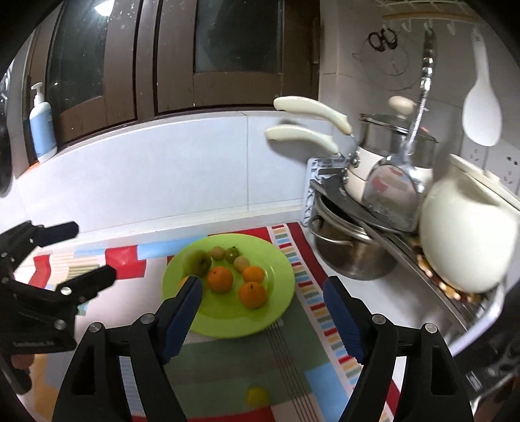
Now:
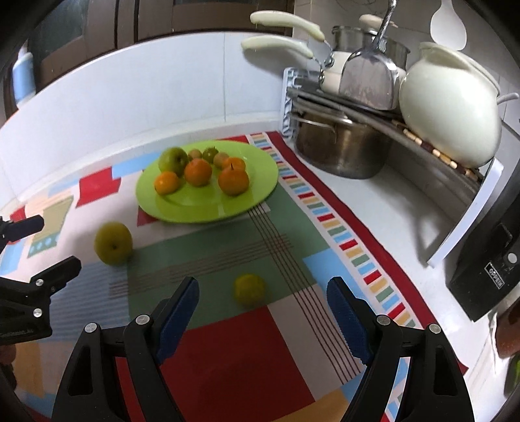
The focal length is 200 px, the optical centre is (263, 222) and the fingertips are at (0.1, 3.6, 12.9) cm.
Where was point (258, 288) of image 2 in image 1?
[265, 399]
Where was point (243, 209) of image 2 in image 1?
[260, 328]
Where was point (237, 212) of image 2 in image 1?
[255, 330]
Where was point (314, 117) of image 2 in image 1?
[332, 229]
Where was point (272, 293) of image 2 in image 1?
[275, 401]
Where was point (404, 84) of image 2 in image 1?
[426, 210]
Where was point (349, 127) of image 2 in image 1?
[365, 242]
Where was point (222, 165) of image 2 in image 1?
[242, 273]
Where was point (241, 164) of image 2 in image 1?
[261, 275]
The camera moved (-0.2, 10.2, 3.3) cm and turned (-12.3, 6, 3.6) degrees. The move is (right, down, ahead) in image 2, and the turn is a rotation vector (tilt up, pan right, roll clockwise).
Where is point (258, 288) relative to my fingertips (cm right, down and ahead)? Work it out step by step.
Same point in image 1: (265, 399)
Lens distortion: too large to triangulate
Depth by eye ≈ 16.1 cm
Right of the camera ≈ -0.4 cm
Down from the camera ≈ 5.5 cm
Offset = (right, down, depth) - fingertips = (-0.4, 5.5, 16.1) - (0.1, 3.6, 12.9) = (-0.5, 1.9, 3.2) cm
Between the fingers? no
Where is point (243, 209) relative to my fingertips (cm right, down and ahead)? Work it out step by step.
Same point in image 1: (260, 328)
Lens distortion: too large to triangulate
Depth by eye ≈ 22.9 cm
Right of the camera = (x - centre x) × depth / focal length = (243 - 263) × 22.9 / 200 = -2.3 cm
Down from the camera = (y - centre y) × depth / focal length = (209 - 222) × 22.9 / 200 = -1.5 cm
Offset = (right, down, depth) - fingertips = (-2.3, -1.5, 22.9) - (0.1, 3.6, 12.9) = (-2.4, -5.1, 10.0) cm
Between the fingers? no
